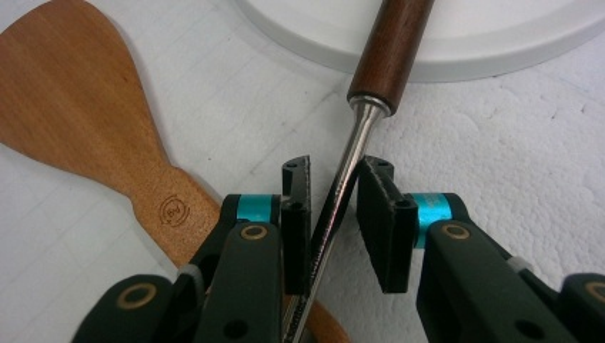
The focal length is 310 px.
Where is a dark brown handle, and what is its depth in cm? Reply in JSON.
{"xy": [394, 40], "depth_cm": 8.9}
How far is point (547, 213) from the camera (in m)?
0.10
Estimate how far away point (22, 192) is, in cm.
13.4
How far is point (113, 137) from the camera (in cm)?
12.6
